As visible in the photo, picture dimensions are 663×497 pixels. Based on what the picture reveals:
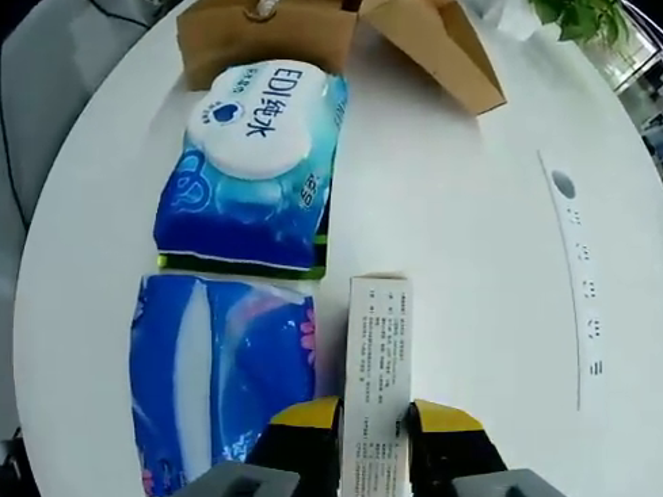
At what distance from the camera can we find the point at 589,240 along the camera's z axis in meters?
0.23

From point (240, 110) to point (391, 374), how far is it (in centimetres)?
15.3

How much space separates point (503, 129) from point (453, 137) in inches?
3.30

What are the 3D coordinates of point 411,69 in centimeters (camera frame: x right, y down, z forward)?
(8.3, -21.1, 27.7)

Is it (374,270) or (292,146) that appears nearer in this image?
(292,146)

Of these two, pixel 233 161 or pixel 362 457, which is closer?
pixel 362 457

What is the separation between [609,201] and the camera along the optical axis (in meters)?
0.26

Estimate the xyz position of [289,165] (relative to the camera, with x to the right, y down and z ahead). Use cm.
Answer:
(-2.1, -4.0, 13.4)

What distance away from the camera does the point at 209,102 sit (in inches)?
5.56

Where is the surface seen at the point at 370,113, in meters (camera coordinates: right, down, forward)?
(0.032, -0.126, 0.241)

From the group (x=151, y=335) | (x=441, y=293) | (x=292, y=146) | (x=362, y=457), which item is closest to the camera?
(x=362, y=457)

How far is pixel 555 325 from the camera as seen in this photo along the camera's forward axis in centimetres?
18.8

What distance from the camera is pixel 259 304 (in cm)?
12.5

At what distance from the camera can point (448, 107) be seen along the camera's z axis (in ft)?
0.85

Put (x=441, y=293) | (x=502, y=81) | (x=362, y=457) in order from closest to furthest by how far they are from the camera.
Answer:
(x=362, y=457)
(x=441, y=293)
(x=502, y=81)

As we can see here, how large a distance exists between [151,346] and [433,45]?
0.27 metres

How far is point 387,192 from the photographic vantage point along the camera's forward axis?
213 millimetres

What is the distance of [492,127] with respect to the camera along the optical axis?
26.0cm

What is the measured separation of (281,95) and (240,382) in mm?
152

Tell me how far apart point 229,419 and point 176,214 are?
0.10 meters

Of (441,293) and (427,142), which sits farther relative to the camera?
(427,142)

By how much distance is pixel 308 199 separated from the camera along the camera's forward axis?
0.15 m

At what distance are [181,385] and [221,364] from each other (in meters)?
0.02
